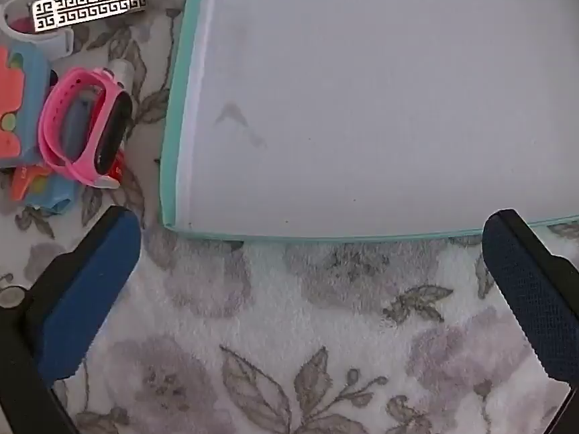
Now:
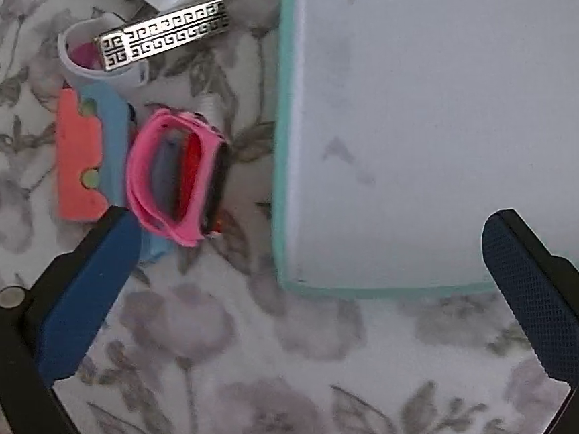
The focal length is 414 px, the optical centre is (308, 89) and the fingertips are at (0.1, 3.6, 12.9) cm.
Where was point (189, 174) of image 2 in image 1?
[93, 121]
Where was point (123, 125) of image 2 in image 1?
[43, 83]
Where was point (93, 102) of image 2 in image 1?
[20, 57]
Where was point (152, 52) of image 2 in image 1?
[77, 21]
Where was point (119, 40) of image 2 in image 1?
[49, 6]
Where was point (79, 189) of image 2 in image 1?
out of view
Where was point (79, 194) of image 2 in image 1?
out of view
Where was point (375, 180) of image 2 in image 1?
[265, 142]
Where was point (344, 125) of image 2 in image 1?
[240, 92]
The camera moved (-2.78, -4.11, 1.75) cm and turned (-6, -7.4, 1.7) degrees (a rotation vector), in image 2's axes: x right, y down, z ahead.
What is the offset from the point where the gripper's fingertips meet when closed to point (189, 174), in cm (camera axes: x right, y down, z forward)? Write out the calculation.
Match in image 1: (93, 121)
Lens distortion: large, but it has little effect on this depth
Corrected for the turn = (93, 121) rotated by (6, 7.4, -1.7) degrees = (158, 82)
Shift in y = 82 - 174 = -92 px
Pixels from centre = 82 - 89 = -7 px
Depth = (focal length × move down - pixels from centre × move ahead) / shift = (414 × (-4.11) - (-7) × 1.75) / (-92) = (-1701.54 - (-12.25)) / (-92) = -1689.29 / (-92) = 18.4 cm
Right of the camera ≈ -5.5 cm
Down from the camera ≈ 4.0 cm
From the fingertips = (right, down, depth) - fingertips = (-5.5, 4.0, 18.4) - (0.1, 3.6, 12.9) = (-5.6, 0.4, 5.5) cm
Would the fingertips close on that exact spot? no
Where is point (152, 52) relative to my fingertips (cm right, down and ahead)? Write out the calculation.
Match in image 1: (77, 21)
Lens distortion: too large to triangulate
Depth ≈ 21.6 cm
Right of the camera ≈ -8.6 cm
Down from the camera ≈ -2.0 cm
From the fingertips = (right, down, depth) - fingertips = (-8.6, -2.0, 21.6) - (0.1, 3.6, 12.9) = (-8.7, -5.6, 8.7) cm
Would the fingertips close on that exact spot? no
